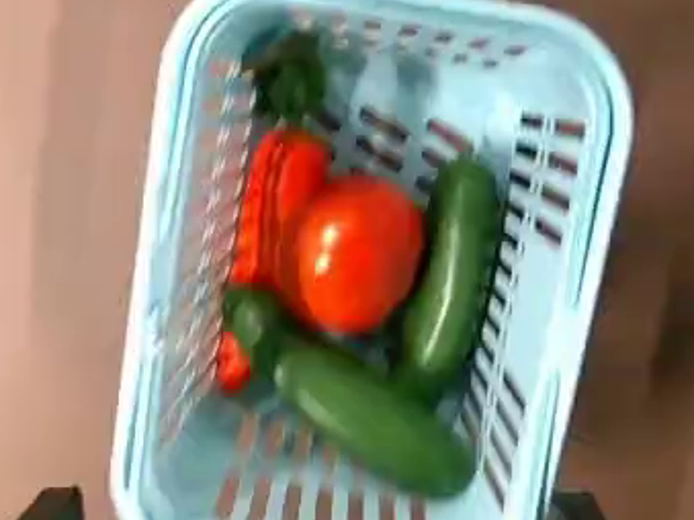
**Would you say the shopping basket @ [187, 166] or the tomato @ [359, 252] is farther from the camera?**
the tomato

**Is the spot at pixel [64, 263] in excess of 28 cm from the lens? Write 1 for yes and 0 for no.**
1

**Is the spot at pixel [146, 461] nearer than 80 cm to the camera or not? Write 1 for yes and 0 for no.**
1

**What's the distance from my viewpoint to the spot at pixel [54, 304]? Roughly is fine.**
51 cm

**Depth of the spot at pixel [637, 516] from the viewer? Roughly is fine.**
53 cm

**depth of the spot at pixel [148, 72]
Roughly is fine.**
47 cm

